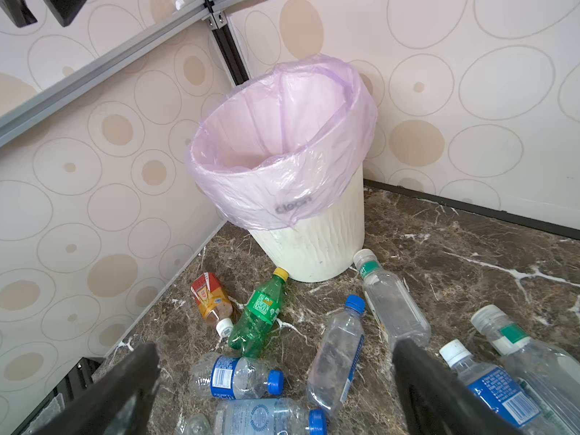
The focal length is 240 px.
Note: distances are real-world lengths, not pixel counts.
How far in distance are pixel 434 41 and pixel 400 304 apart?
374 mm

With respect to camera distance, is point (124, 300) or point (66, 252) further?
point (124, 300)

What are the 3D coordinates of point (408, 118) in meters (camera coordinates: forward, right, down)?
(0.489, 0.230, -0.181)

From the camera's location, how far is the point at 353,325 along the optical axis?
1.249 feet

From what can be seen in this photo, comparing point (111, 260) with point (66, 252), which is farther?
point (111, 260)

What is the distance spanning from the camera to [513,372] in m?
0.314

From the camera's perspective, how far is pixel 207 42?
578mm

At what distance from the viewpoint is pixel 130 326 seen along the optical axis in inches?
24.73

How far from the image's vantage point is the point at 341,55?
47.5 cm

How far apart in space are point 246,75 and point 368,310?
61.0 cm

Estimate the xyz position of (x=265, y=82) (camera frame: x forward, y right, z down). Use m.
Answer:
(0.445, -0.047, -0.234)

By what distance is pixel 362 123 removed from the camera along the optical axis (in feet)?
1.000

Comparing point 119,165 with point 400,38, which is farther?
point 119,165

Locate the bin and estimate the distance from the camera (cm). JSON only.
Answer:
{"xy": [312, 241], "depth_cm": 38.8}

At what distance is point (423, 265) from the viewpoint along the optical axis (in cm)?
45.9

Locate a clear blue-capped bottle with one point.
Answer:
(336, 354)

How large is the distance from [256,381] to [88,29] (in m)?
0.641

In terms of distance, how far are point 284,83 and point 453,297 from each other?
44.9 cm

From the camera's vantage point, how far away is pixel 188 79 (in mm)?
567
